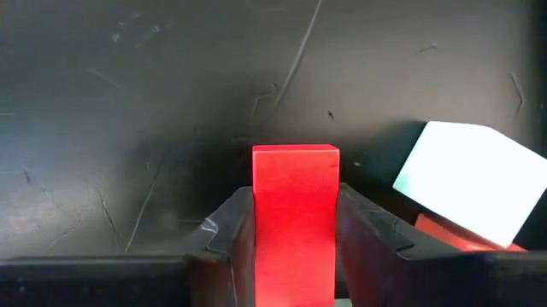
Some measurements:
Q: Point x=454, y=272 is how far from the camera? Round it. Write numbers in words.
A: Five centimetres.
Q: Work out how far the pale block located at x=466, y=181 is from the camera's viewpoint. Round it. Write numbers in words.
A: Nine centimetres.
Q: Find the depth of the red block located at x=294, y=217. Round it. Write numbers in words.
A: Ten centimetres.
